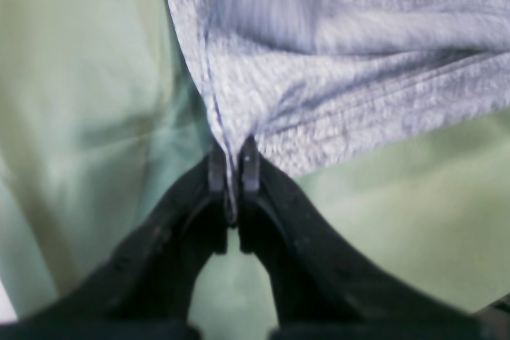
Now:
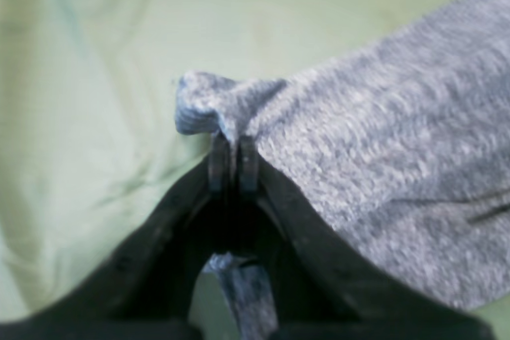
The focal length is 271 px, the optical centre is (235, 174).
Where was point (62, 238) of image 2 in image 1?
[68, 161]
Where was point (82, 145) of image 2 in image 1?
[96, 66]
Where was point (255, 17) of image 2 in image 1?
out of view
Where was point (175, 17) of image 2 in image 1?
out of view
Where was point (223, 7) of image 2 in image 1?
out of view
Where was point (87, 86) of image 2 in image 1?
out of view
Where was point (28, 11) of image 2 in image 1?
out of view
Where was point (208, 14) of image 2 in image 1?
out of view
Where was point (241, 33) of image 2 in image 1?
out of view
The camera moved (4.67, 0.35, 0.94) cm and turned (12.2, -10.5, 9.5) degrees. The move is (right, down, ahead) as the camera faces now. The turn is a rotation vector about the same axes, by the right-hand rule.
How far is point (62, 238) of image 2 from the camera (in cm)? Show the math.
Same point in image 1: (68, 161)
Lens distortion: small
Corrected for the turn = (68, 161) rotated by (-12.2, 10.5, -9.5) degrees = (132, 240)
Parallax in x = 132 − 62 = 70 px
Pixels from centre = 132 − 235 = -103 px
Depth = (focal length × move right − pixels from centre × move ahead) / parallax = (271 × 4.67 − (-103) × 0.94) / 70 = (1265.57 − (-96.82)) / 70 = 1362.39 / 70 = 19.5 cm
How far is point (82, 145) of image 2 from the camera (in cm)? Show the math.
Same point in image 1: (96, 66)
Lens distortion: small
Corrected for the turn = (96, 66) rotated by (-12.2, 10.5, -9.5) degrees = (150, 151)
Parallax in x = 150 − 82 = 68 px
Pixels from centre = 150 − 235 = -85 px
Depth = (focal length × move right − pixels from centre × move ahead) / parallax = (271 × 4.67 − (-85) × 0.94) / 68 = (1265.57 − (-79.9)) / 68 = 1345.47 / 68 = 19.8 cm
